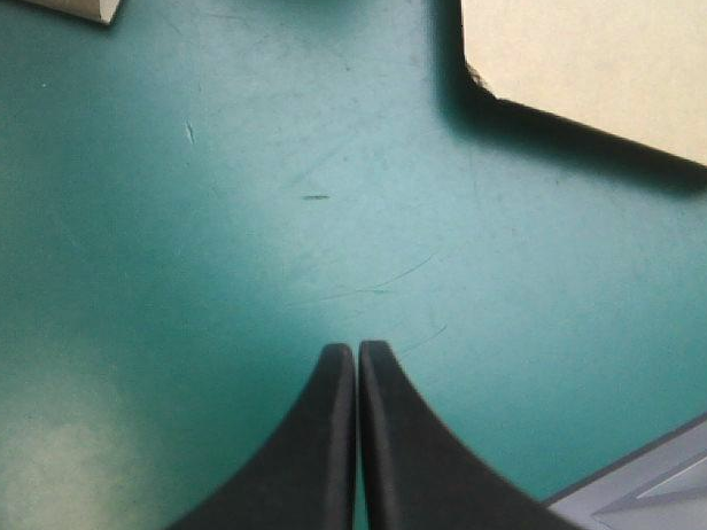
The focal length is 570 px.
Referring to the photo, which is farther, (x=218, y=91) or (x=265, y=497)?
(x=218, y=91)

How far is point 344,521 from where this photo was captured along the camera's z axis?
66mm

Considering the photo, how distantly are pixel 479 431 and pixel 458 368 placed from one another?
0.022m

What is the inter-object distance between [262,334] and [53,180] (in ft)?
0.295

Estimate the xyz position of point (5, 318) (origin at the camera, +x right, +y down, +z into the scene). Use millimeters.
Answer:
(-115, 17, 190)

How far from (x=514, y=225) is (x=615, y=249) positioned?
0.127 ft

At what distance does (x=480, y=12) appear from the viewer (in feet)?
0.711

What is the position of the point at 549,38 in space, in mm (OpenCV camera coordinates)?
(76, -89, 219)

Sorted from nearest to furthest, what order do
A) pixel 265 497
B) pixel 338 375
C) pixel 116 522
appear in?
pixel 265 497 < pixel 338 375 < pixel 116 522

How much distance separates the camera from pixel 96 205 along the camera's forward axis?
7.75 inches

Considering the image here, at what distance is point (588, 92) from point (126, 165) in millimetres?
174

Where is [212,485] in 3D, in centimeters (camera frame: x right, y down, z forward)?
(-4.6, 7.2, 19.0)

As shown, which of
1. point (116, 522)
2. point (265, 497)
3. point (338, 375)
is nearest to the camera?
point (265, 497)

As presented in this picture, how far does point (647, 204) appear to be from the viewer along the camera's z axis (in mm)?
216

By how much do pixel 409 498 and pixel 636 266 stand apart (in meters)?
0.178

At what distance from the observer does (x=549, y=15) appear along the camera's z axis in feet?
0.724

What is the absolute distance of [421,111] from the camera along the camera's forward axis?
0.213 m

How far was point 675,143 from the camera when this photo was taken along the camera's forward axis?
0.216m

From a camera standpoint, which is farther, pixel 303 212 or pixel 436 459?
pixel 303 212

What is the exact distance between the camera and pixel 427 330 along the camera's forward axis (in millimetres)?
202

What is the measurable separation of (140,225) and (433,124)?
0.369 feet

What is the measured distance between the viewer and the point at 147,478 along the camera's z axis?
18.8 centimetres

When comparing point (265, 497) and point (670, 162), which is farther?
point (670, 162)
